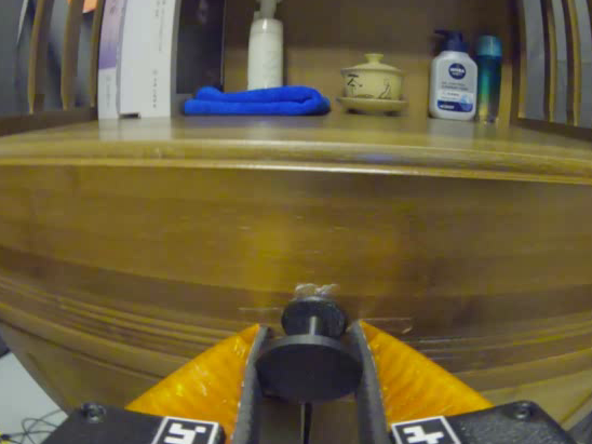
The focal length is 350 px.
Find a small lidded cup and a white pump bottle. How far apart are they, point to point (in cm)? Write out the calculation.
Small lidded cup: pixel (373, 83), depth: about 36.8 cm
White pump bottle: pixel (266, 39), depth: about 38.8 cm
Difference across the image: about 14.8 cm
Depth difference = 38.8 - 36.8 = 2.0 cm
Distance = sqrt(difference across the image^2 + depth difference^2) = sqrt(14.8^2 + 2.0^2) = 14.9 cm
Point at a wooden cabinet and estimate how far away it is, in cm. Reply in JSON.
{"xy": [327, 254], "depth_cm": 13.2}
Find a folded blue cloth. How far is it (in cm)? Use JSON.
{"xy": [255, 101], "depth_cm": 32.2}
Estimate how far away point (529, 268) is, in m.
0.128
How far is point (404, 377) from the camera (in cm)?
9.6
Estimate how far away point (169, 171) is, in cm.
12.8
